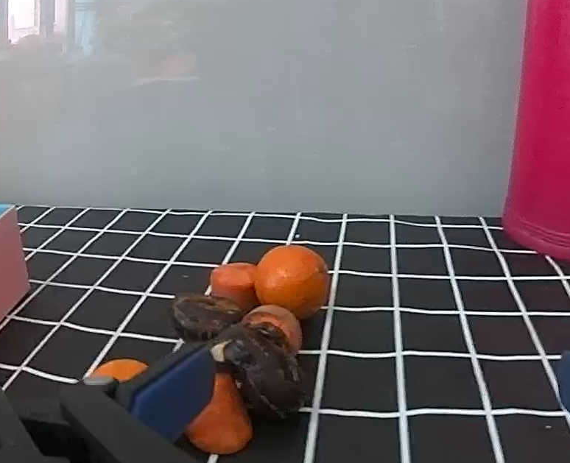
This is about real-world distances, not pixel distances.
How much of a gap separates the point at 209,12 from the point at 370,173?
0.684ft

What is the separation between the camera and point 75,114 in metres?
0.513

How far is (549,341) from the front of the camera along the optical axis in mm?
277

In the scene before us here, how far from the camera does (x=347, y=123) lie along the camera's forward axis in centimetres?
48.0

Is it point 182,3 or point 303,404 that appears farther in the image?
point 182,3

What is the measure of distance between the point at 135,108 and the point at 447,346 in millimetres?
365

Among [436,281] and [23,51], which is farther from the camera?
[23,51]

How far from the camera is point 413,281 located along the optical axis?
0.355m

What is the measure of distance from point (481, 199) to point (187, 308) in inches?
12.56

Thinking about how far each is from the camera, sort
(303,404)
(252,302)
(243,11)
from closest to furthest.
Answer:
(303,404)
(252,302)
(243,11)

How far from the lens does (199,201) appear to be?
52.4cm

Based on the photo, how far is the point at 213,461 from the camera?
21.1cm

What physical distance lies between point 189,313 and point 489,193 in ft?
1.063

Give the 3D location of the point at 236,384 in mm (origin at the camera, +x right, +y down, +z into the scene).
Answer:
(-22, 64, 226)

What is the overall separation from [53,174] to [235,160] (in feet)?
0.662

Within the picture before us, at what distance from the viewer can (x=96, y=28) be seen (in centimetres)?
48.2

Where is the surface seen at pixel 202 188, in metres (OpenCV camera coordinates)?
(-0.080, -0.041, 0.519)

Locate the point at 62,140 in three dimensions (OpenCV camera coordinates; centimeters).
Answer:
(-23.0, -9.0, 52.4)

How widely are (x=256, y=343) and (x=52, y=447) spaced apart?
14.3 centimetres

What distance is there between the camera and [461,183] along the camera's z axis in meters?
0.482

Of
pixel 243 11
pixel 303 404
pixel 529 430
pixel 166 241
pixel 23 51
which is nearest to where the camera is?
pixel 529 430

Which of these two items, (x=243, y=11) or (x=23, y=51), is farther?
(x=23, y=51)

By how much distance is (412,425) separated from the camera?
0.745 feet
